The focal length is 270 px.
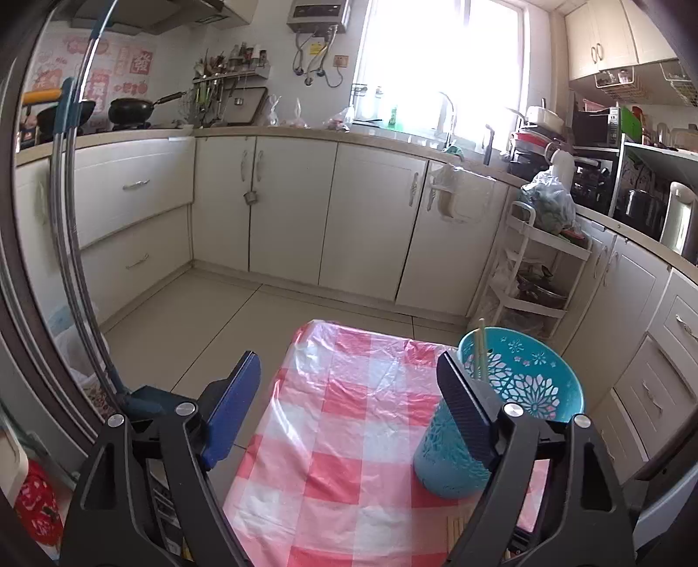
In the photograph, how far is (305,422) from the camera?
0.915ft

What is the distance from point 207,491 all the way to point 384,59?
1894 mm

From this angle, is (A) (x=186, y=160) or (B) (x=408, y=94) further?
(B) (x=408, y=94)

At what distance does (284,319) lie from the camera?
3.779 ft

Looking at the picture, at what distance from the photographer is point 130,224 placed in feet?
2.591

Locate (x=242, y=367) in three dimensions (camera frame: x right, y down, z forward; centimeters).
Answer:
(-4.3, 3.4, 10.0)

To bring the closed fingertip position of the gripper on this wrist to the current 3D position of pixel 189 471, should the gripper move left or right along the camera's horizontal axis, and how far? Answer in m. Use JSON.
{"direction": "left", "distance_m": 0.039}

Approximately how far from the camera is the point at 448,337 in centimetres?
121.4

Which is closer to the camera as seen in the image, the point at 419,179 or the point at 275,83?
the point at 419,179

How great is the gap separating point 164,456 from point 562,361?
298 millimetres

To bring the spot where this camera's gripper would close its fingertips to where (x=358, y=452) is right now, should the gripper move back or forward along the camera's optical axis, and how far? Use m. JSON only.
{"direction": "forward", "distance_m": 0.125}

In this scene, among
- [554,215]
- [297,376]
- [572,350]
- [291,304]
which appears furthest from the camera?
[291,304]

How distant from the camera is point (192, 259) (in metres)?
1.332

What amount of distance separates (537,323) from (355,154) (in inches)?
43.18

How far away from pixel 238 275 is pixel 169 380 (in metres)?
0.720

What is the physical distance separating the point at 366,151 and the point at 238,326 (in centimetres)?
88.8

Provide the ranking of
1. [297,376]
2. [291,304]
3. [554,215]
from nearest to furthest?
[297,376] → [554,215] → [291,304]

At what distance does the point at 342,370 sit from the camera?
0.366 m

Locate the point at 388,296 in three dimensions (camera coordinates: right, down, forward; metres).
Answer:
(0.193, 0.063, 1.259)

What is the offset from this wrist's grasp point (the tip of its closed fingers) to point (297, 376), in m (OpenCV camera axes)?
(-0.065, 0.088, 0.208)

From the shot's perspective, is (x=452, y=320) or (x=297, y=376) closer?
(x=297, y=376)

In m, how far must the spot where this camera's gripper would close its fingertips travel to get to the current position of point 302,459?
0.188

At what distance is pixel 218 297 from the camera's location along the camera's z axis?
1189 mm

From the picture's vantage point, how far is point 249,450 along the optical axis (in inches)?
8.96

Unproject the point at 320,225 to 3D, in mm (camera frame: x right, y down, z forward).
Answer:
(-114, -253, 1153)

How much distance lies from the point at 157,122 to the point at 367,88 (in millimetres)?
1376

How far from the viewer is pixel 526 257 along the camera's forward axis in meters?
0.998
